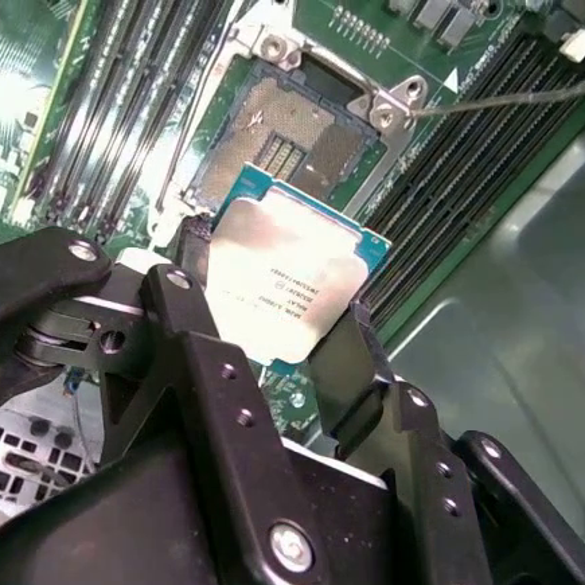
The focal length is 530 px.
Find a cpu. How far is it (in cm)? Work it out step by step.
Pixel: (283, 276)
Edges: (212, 237), (341, 311)
Apparent size = √((341 - 212)² + (311 - 237)²) = 149 px
True size ≈ 4.2 cm
Distance = focal length · true size / apparent size = 530 · 4.2 / 149 = 14.9 cm
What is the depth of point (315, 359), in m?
0.155
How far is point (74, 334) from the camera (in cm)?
10.3
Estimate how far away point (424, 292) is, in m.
0.233
